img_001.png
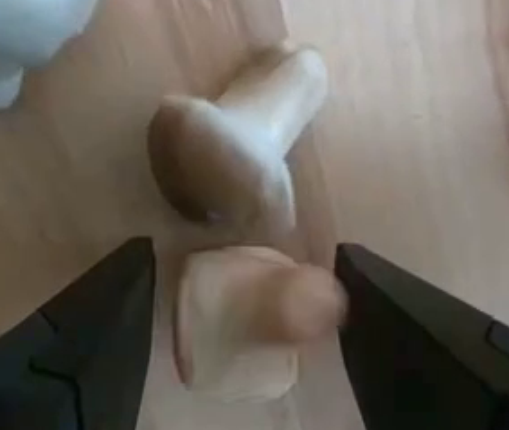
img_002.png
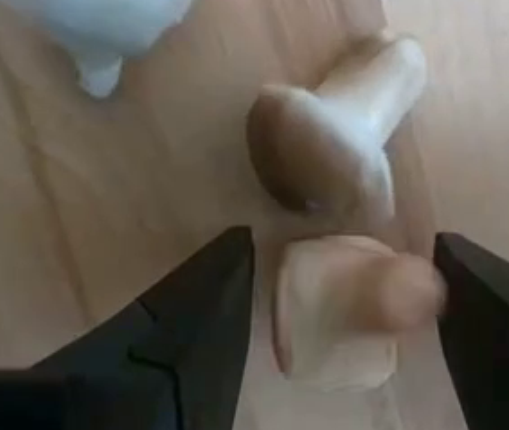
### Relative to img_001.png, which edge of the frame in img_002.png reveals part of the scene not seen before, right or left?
left

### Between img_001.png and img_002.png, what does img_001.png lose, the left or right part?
left

